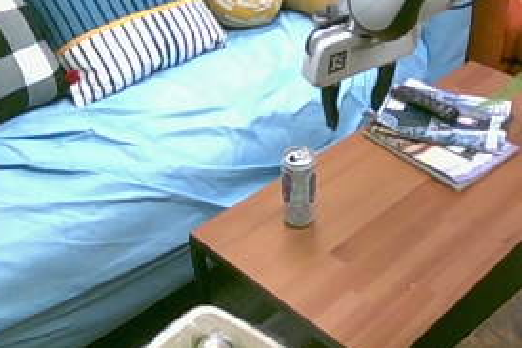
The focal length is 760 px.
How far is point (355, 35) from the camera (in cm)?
105.8
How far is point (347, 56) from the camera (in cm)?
107.2
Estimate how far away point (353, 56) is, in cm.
107.9
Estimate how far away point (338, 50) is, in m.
1.056
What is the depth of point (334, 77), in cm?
107.6
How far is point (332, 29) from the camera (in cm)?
104.5
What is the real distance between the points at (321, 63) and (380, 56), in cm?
11.3
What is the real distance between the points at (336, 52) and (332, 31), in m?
0.030
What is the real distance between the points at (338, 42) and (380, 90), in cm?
15.7
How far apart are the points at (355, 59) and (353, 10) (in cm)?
18.0
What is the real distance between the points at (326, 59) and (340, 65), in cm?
3.1
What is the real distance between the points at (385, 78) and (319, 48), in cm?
16.9
